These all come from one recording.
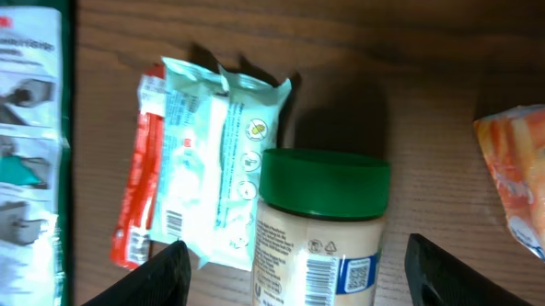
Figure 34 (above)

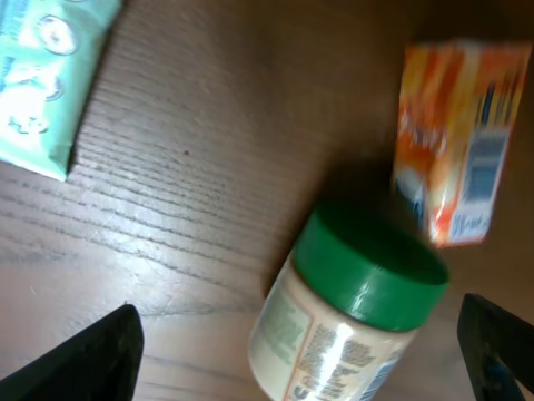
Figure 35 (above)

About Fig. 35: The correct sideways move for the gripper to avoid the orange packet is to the left.
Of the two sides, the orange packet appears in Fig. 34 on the left.
